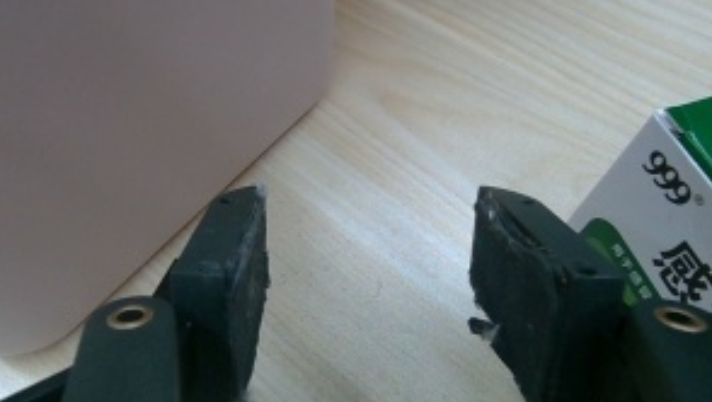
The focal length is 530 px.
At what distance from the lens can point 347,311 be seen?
0.507ft

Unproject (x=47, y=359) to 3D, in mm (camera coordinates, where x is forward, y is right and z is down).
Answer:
(141, -86, 44)

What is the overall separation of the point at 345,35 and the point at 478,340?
129 mm

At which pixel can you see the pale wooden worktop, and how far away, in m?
(490, 47), 0.215 m

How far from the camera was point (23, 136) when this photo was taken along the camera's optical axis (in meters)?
0.096

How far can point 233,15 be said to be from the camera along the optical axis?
126 mm

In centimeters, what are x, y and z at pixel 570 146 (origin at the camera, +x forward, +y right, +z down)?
(19.1, 7.6, -1.9)

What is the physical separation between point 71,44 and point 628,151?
111 millimetres

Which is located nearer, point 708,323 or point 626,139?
point 708,323

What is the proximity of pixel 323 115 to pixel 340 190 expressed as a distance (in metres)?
0.032

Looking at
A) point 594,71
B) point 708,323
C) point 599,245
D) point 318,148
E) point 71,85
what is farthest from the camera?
point 594,71

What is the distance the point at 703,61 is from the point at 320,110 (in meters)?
0.156

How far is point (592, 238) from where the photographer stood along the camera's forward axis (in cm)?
12.8

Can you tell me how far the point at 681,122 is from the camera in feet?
0.325

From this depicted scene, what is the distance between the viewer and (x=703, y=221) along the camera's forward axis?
0.321 ft

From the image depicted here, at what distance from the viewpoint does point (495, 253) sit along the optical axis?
0.297 ft

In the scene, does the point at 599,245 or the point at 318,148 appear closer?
the point at 599,245

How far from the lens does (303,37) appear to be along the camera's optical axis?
0.515ft
